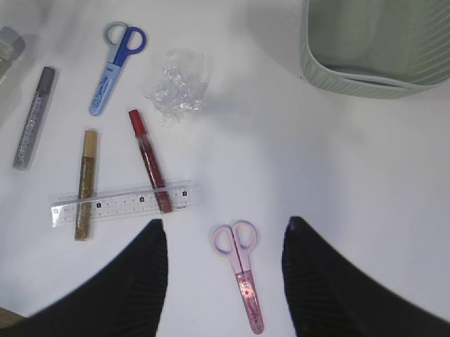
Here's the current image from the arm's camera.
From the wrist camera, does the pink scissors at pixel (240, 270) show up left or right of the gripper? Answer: right
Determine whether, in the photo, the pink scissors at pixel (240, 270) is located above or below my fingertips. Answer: below
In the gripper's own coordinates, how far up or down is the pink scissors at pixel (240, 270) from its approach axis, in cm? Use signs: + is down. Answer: 20.9
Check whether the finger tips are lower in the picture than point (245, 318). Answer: no
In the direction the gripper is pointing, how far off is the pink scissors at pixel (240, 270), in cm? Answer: 20.3
